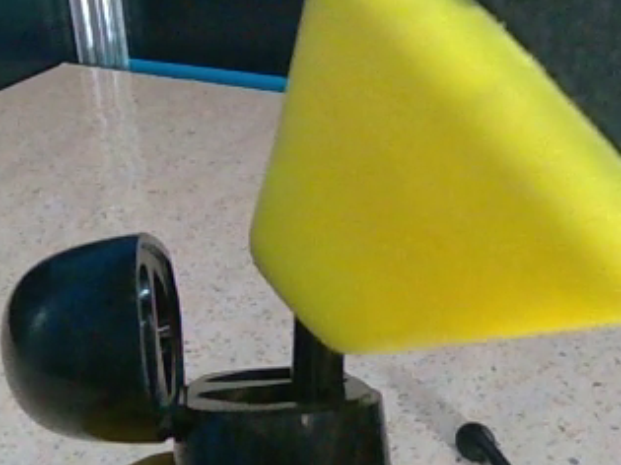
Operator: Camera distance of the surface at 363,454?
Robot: Roughly 6.5 cm.
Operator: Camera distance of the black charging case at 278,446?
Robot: Roughly 6.2 cm.
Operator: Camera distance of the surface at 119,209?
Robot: Roughly 48.8 cm.
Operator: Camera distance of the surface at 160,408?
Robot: Roughly 6.8 cm.
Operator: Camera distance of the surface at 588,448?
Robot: Roughly 30.5 cm.
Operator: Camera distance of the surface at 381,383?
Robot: Roughly 34.1 cm.
